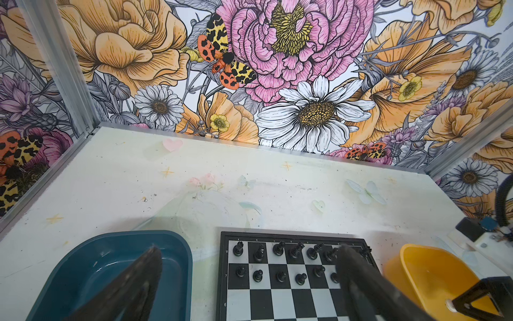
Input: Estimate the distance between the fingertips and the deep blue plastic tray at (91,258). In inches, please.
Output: About 11.7 in.
